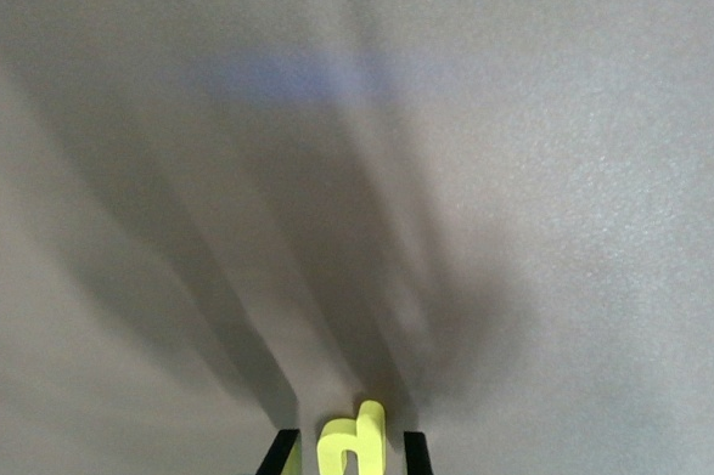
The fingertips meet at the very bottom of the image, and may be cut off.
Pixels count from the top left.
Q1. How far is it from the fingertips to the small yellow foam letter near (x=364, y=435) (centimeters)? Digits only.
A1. 2.1

